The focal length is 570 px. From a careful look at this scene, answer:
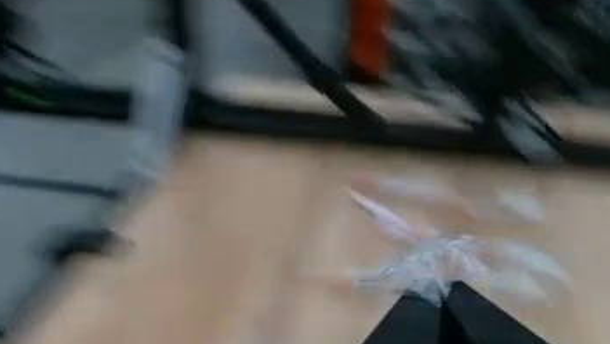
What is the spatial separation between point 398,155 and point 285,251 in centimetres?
21.9

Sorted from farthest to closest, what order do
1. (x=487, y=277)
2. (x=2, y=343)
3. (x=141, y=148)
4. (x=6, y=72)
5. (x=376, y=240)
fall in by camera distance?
(x=6, y=72), (x=141, y=148), (x=376, y=240), (x=487, y=277), (x=2, y=343)

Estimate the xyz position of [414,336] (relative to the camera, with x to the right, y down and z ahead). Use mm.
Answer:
(15, 23, 76)

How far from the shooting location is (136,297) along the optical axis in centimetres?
44.8

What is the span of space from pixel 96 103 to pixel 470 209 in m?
0.468

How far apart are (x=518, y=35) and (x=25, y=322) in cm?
41.9

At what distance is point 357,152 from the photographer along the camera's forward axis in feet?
2.160

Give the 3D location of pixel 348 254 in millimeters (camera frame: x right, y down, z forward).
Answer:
(39, 73, 492)

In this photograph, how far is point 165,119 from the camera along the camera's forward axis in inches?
25.67

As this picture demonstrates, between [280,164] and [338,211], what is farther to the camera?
[280,164]

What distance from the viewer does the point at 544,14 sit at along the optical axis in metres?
0.430

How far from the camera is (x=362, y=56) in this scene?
2553 mm

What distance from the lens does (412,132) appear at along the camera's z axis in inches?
26.05

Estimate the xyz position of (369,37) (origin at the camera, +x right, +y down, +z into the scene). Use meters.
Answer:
(0.285, -0.583, 2.466)

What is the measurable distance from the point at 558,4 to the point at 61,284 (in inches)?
17.65

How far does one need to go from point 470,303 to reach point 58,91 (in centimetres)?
74.2

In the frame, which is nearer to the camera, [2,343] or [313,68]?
[2,343]

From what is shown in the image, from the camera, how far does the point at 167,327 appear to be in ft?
1.383

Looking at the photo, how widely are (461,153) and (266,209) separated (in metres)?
0.251

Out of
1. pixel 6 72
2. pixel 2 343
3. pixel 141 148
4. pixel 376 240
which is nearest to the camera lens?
pixel 2 343

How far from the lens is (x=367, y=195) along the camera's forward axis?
57.5 cm

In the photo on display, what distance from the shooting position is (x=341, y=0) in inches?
102.26
